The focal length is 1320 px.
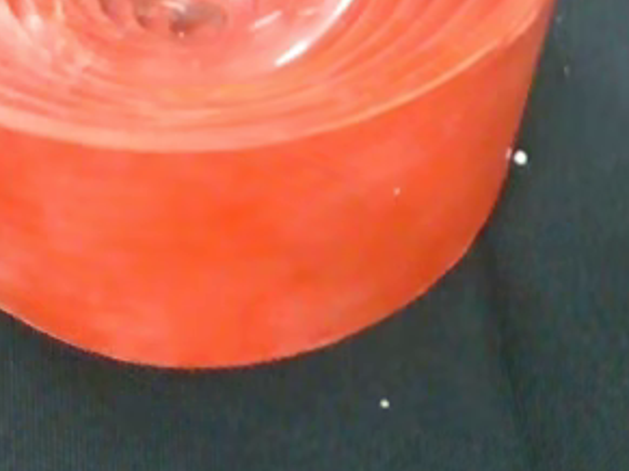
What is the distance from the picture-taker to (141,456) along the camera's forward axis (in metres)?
0.169

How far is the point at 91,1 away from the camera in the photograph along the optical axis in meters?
0.162

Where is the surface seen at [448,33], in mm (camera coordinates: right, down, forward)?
(15, -23, 150)

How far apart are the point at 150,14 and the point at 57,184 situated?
3.0 centimetres

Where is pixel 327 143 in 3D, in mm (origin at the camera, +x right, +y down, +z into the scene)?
(1, -10, 140)

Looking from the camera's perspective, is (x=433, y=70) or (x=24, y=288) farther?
(x=24, y=288)

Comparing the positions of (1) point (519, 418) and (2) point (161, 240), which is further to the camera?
(1) point (519, 418)

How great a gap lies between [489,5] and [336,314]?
4.5 cm

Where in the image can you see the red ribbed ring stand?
(197, 150)

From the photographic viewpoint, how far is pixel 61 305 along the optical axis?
167 mm

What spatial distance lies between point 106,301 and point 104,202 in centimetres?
2.2

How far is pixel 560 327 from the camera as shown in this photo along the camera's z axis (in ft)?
0.593

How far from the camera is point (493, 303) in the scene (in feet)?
0.597

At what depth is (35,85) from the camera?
5.89 inches

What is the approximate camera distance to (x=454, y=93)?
146 millimetres

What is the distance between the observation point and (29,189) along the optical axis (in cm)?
14.5
